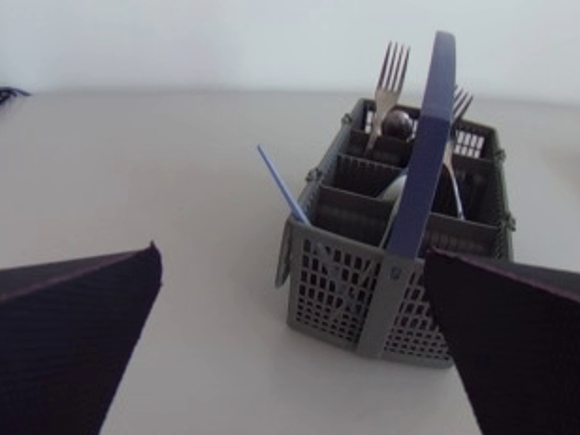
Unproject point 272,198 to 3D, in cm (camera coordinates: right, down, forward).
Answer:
(-2.0, -2.1, 48.5)

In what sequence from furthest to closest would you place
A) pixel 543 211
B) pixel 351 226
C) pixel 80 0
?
1. pixel 80 0
2. pixel 543 211
3. pixel 351 226

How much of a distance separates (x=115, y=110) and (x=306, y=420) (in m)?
0.555

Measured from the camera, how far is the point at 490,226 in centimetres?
29.1

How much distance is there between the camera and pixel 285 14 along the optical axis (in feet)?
2.100

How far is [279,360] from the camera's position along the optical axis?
0.324 metres

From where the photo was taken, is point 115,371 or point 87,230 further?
point 87,230

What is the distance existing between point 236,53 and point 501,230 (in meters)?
0.547

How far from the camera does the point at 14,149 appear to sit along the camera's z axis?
0.526 metres

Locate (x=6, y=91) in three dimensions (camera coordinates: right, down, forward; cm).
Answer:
(-53.1, -21.3, 64.3)

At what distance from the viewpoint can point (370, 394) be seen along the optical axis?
0.302 m

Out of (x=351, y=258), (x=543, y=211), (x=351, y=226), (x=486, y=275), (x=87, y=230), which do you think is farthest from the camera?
(x=543, y=211)

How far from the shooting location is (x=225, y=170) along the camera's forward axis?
1.720 feet

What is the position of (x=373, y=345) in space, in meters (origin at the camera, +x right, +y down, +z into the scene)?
(0.064, 0.100, 0.316)

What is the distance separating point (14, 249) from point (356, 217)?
34.7 cm

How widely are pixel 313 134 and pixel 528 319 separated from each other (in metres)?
0.560

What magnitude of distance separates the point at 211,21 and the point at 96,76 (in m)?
0.233

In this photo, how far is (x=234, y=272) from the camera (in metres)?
0.396

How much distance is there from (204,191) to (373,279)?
26.9 cm

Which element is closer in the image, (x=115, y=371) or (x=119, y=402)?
(x=115, y=371)

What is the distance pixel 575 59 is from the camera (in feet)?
2.376

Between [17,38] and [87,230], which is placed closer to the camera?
[87,230]

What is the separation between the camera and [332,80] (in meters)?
0.723
